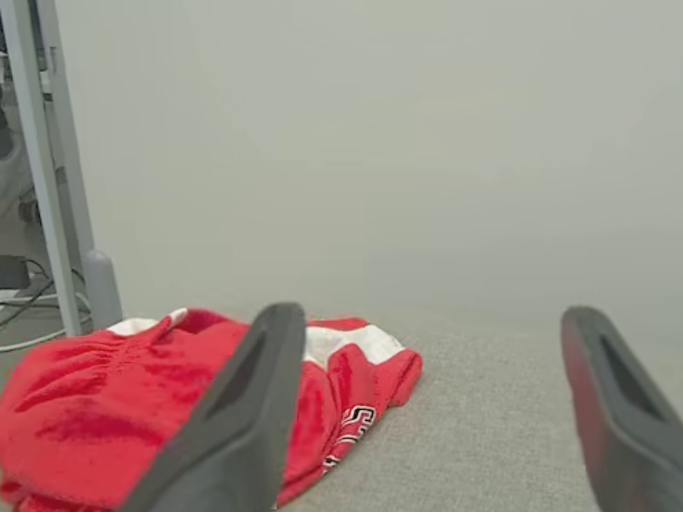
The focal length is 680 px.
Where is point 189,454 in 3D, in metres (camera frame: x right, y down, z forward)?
(-0.016, 0.022, 0.077)

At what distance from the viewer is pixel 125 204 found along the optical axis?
954mm

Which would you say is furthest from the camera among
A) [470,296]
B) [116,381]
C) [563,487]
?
[470,296]

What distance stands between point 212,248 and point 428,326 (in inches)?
19.56

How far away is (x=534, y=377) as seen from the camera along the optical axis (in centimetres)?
40.6

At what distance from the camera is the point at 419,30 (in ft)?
2.343

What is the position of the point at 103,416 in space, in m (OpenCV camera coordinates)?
(-0.103, 0.071, 0.314)

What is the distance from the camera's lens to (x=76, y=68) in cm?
90.3

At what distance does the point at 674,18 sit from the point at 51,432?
61.4 cm

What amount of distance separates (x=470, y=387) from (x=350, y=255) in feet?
1.497

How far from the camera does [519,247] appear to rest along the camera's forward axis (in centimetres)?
75.1

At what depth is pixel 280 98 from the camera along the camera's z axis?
0.806 metres

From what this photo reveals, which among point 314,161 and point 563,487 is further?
point 314,161

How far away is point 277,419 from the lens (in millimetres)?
87

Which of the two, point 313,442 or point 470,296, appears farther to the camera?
point 470,296

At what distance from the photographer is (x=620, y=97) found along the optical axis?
0.652 m

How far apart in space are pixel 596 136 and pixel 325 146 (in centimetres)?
30.9
